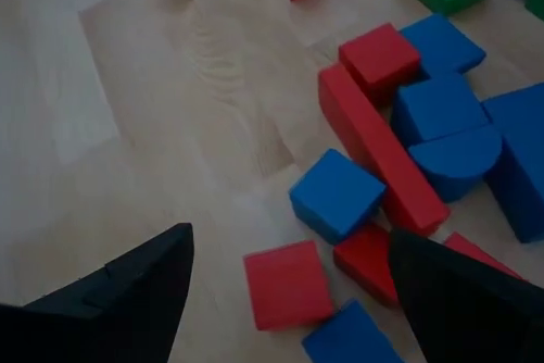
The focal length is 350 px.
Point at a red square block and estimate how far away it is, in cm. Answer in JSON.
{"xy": [287, 277], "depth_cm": 13.9}
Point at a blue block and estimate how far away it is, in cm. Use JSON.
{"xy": [349, 349], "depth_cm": 13.5}
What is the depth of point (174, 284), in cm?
9.0
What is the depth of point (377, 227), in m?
0.16
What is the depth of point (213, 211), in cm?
19.1
